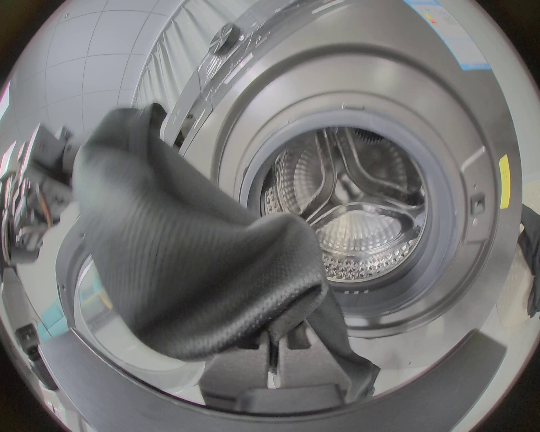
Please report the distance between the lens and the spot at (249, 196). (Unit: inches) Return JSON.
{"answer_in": 9.4}

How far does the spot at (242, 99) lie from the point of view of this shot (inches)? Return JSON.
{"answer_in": 6.6}

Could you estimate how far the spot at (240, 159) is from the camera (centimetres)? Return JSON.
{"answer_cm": 22.2}

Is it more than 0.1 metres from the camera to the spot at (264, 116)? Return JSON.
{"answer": true}

